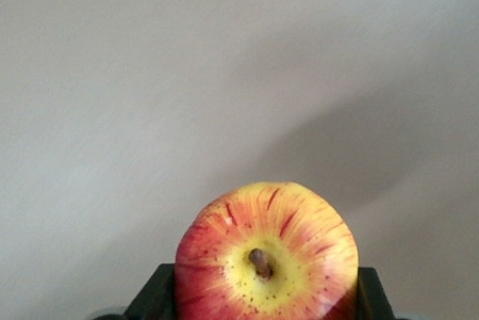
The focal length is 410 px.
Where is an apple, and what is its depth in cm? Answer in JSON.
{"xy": [266, 264], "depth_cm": 13.8}
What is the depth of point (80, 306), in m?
0.301
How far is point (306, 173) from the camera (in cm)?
31.3
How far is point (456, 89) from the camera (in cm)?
32.3
